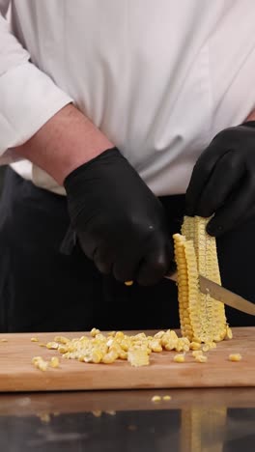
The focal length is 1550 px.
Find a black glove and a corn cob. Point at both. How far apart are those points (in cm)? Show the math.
Black glove: pixel (119, 219), depth ≈ 162.1 cm
Corn cob: pixel (188, 293), depth ≈ 161.7 cm
Difference across the image ≈ 10.5 cm
Depth difference = 162.1 − 161.7 = 0.4 cm
Straight-line distance = √(difference across the image² + depth difference²) = √(10.5² + 0.4²) = 10.5 cm
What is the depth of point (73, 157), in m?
1.66
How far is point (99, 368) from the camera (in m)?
1.51
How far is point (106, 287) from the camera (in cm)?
175.6
